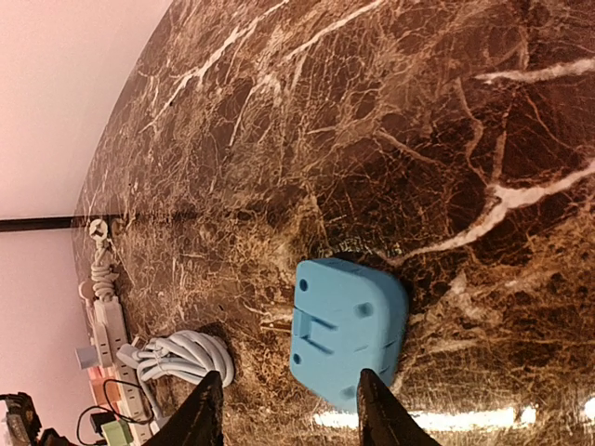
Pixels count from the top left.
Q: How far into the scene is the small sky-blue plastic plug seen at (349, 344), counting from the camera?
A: Approximately 126 mm
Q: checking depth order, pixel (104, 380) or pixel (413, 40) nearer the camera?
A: Pixel (413, 40)
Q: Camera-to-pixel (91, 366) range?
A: Approximately 490 mm
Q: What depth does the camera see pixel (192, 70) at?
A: Approximately 242 mm
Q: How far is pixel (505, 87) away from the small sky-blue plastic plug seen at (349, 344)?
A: Approximately 120 mm
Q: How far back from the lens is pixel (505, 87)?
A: Approximately 92 mm
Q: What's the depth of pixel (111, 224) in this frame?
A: Approximately 430 mm
